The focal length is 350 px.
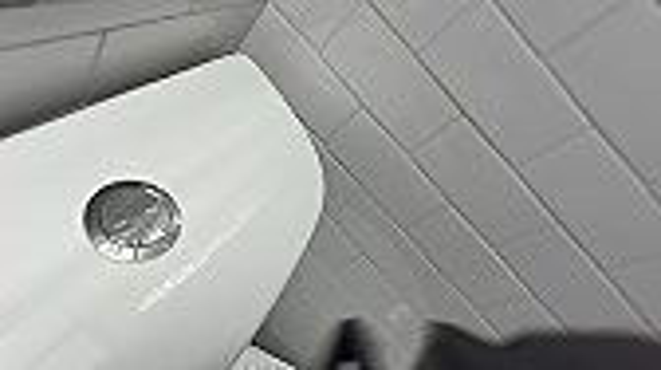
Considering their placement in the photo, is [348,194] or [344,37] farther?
[348,194]

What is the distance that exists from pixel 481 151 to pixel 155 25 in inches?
12.89

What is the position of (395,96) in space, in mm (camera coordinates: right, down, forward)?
(76, -107, 383)

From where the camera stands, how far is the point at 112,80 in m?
0.299

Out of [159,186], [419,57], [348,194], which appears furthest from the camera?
[348,194]

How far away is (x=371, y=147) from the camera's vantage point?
0.426 m

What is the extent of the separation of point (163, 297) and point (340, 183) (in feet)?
0.955

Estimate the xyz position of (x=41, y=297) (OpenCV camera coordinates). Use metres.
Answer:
(-0.152, 0.055, 0.187)

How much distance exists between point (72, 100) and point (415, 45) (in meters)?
0.307

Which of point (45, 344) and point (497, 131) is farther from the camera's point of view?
point (497, 131)

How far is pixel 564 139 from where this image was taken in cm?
33.1

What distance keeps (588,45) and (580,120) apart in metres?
0.064

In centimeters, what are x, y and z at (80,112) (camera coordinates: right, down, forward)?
(-17.7, -6.0, 25.3)

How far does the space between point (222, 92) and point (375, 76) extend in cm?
16.2

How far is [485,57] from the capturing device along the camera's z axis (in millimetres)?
326

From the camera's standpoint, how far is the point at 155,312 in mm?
215

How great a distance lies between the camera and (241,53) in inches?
17.50

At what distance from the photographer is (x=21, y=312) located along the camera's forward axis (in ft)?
0.589

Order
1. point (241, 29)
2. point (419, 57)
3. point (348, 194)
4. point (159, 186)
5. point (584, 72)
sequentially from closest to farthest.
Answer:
point (159, 186) < point (584, 72) < point (419, 57) < point (241, 29) < point (348, 194)

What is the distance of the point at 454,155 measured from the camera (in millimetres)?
386

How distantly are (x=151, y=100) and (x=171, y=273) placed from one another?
0.151 meters

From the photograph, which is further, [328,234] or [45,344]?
[328,234]

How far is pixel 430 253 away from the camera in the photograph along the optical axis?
1.521 feet
